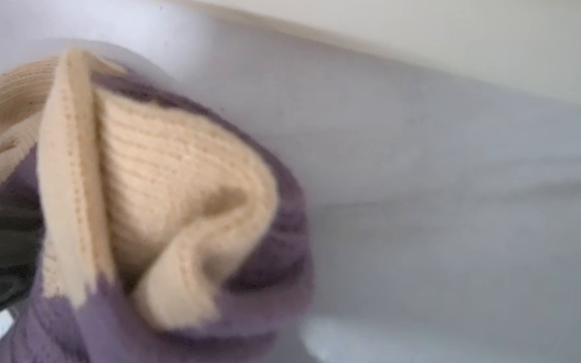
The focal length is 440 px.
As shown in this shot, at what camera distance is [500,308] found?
3.82 inches

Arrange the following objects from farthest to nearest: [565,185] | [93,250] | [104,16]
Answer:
[104,16] → [565,185] → [93,250]

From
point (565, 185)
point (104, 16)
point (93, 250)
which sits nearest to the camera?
point (93, 250)

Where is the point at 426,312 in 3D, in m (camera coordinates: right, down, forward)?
(0.024, 0.023, 0.101)

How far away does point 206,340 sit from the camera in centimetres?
6.8

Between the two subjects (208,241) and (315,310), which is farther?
(315,310)

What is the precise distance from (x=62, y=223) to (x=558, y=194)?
0.08 metres

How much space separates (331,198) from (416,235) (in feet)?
0.06

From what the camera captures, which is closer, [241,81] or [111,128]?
[111,128]

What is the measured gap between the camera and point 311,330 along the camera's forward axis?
109mm

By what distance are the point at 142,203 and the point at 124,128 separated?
1.3 cm

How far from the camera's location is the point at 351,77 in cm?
10.0

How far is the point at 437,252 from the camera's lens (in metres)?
0.10

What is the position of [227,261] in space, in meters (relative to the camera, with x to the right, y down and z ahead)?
(-0.010, 0.011, 0.069)

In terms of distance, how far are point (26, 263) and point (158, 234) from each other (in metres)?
0.05

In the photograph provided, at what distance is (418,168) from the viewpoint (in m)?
0.10

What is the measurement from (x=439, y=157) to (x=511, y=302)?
0.03m

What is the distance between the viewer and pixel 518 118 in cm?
9.2

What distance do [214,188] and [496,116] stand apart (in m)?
0.05

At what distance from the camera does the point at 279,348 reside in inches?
4.42

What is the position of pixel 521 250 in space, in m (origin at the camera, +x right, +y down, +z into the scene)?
(0.037, 0.010, 0.095)

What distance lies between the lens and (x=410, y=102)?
97mm
